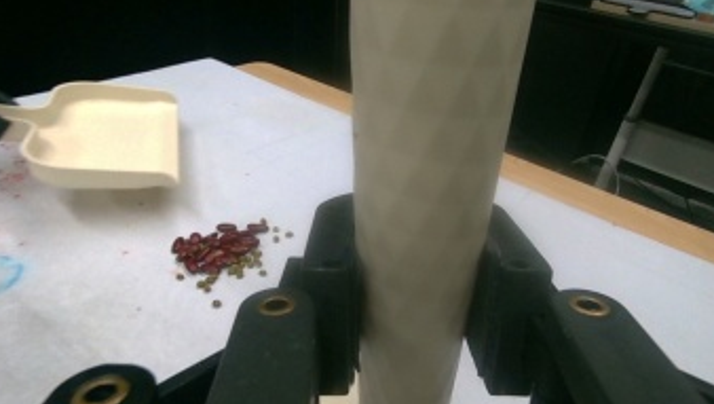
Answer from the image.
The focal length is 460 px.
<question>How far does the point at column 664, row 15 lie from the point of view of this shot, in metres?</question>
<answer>0.999</answer>
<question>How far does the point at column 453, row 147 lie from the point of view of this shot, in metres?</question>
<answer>0.066</answer>
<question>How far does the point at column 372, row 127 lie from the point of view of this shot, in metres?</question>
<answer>0.069</answer>
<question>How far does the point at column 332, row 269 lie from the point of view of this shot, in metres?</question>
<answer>0.078</answer>
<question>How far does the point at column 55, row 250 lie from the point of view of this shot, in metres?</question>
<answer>0.322</answer>
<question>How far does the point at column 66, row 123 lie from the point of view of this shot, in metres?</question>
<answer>0.413</answer>
